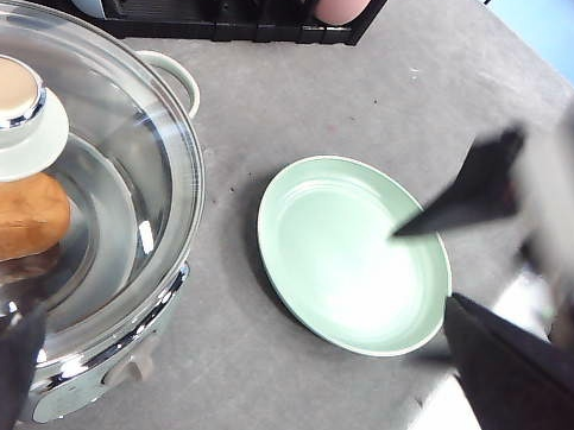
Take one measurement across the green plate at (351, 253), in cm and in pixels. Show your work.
Actual size: about 20.5 cm
Edge pixels: (291, 164), (415, 350)
Size in the image = sqrt((415 - 291)^2 + (350 - 164)^2) = 224 px
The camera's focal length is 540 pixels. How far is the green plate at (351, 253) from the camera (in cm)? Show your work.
Depth = focal length * actual size / size in the image = 540 * 20.5 / 224 = 49.4 cm
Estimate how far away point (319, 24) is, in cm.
66.8
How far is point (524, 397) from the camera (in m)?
0.090
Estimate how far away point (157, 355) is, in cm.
41.2
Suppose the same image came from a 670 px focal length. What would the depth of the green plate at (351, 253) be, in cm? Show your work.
Depth = focal length * actual size / size in the image = 670 * 20.5 / 224 = 61.3 cm
